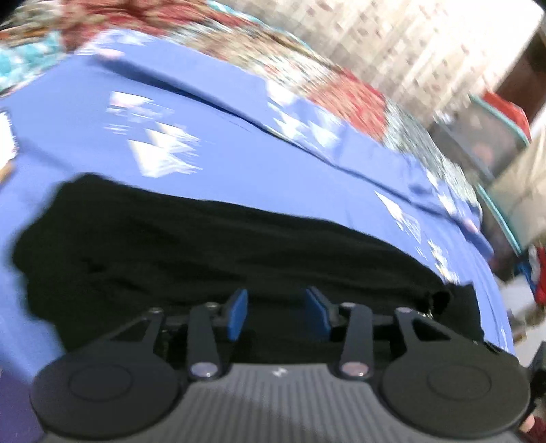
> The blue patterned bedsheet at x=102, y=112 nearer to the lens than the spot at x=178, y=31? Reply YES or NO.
YES
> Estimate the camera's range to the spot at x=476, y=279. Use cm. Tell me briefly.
The depth of the spot at x=476, y=279 is 54.6 centimeters.
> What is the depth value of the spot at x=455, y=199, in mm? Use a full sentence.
In camera coordinates, the spot at x=455, y=199 has a depth of 715 millimeters.
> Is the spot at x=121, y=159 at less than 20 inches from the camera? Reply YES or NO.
YES
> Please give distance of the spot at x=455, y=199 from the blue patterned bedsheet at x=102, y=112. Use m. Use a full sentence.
The Euclidean distance from the spot at x=455, y=199 to the blue patterned bedsheet at x=102, y=112 measures 0.996 meters.
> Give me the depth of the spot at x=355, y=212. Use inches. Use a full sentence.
Relative to the camera, the spot at x=355, y=212 sits at a depth of 18.4 inches.
